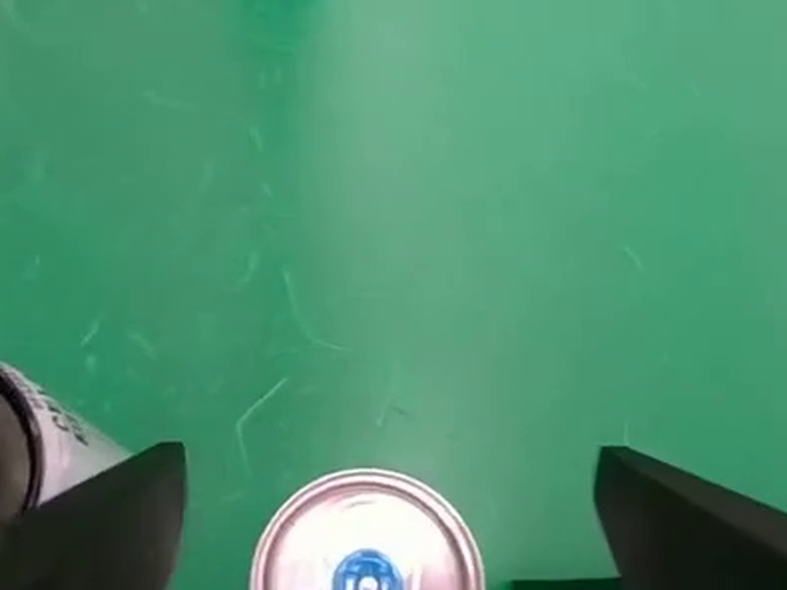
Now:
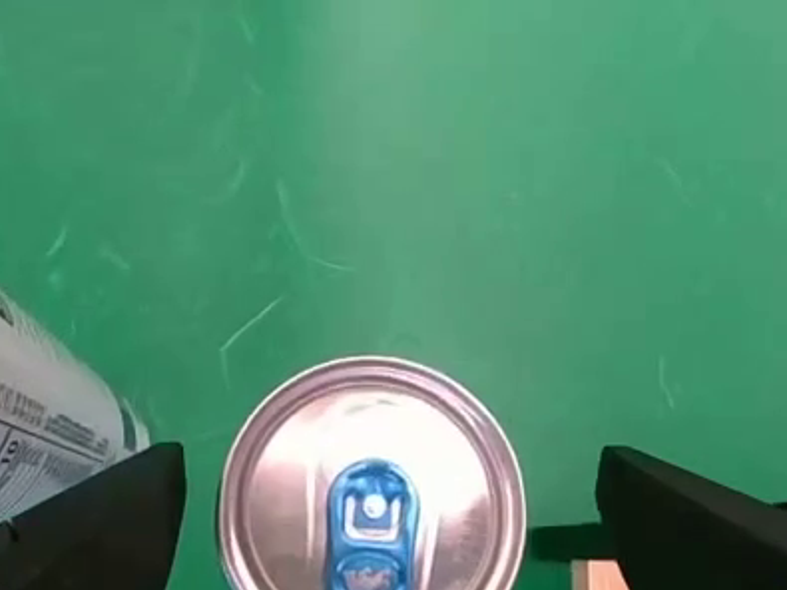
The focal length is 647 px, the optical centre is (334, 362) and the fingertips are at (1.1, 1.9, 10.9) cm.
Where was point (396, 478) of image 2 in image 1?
[384, 563]
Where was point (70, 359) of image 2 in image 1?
[114, 447]
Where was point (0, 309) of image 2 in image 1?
[80, 435]
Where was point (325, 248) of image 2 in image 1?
[328, 330]
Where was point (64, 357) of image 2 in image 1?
[112, 450]
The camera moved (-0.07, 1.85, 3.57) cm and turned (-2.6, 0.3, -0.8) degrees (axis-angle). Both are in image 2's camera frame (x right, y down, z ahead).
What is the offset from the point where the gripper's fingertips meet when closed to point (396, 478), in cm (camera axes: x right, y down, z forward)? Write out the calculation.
Same point in image 1: (384, 563)
Lens distortion: small
Corrected for the turn = (384, 563) rotated by (2.6, -0.3, 0.8) degrees = (377, 532)
Parallax in y = 532 - 478 = 54 px
Pixels from centre = 532 - 362 = 170 px
Depth = (focal length × move down - pixels from centre × move ahead) / parallax = (647 × 1.85 - 170 × 3.57) / 54 = (1196.95 - 606.9) / 54 = 590.05 / 54 = 10.9 cm
Right of the camera = (x - centre x) × depth / focal length = (396 - 334) × 10.9 / 647 = 1.0 cm
Down from the camera = (y - centre y) × depth / focal length = (478 - 362) × 10.9 / 647 = 2.0 cm
From the fingertips = (right, down, depth) - fingertips = (1.0, 2.0, 10.9) - (1.1, 1.9, 10.9) = (-0.1, 0.1, 0.0) cm
Between the fingers? yes
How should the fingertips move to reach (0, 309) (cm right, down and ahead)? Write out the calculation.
Same point in image 1: (80, 435)
Lens distortion: small
Corrected for the turn = (80, 435) rotated by (2.6, -0.3, 0.8) degrees = (76, 402)
Parallax in y = 402 - 309 = 93 px
Pixels from centre = 402 - 362 = 40 px
Depth = (focal length × move down - pixels from centre × move ahead) / parallax = (647 × 1.85 - 40 × 3.57) / 93 = (1196.95 - 142.8) / 93 = 1054.15 / 93 = 11.3 cm
Right of the camera = (x - centre x) × depth / focal length = (0 - 334) × 11.3 / 647 = -5.8 cm
Down from the camera = (y - centre y) × depth / focal length = (309 - 362) × 11.3 / 647 = -0.9 cm
From the fingertips = (right, down, depth) - fingertips = (-5.8, -0.9, 11.3) - (1.1, 1.9, 10.9) = (-6.9, -2.8, 0.4) cm
Between the fingers? no
